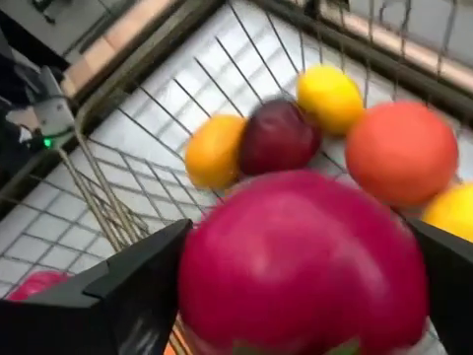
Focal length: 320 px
1. How far ahead along the tool axis is the dark red apple-like fruit seen at (280, 142) from the TCP, in centimetres?
~15.6 cm.
